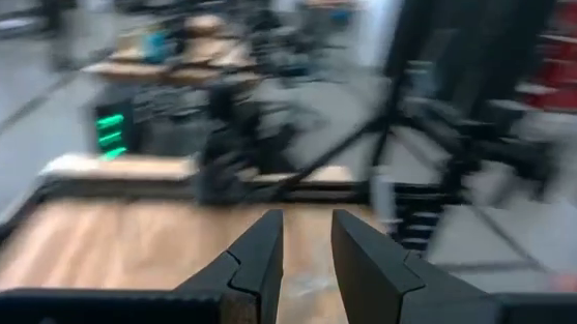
Tell me which of point (x=102, y=16) and point (x=551, y=98) is more distant from the lens.
=> Point (x=102, y=16)
Give the depth of point (x=400, y=113) relative to the camera. Roughly is fine.
=> About 0.8 metres
From where the camera sits, does point (x=193, y=35) lie nearer than point (x=575, y=43)? True or false?
=> True
Kindly provide the distance between point (x=369, y=41) and point (x=400, y=113). Roughly is fine.
=> About 4.0 metres
Who's closer to the camera, point (x=139, y=122) or point (x=369, y=41)?
=> Point (x=139, y=122)
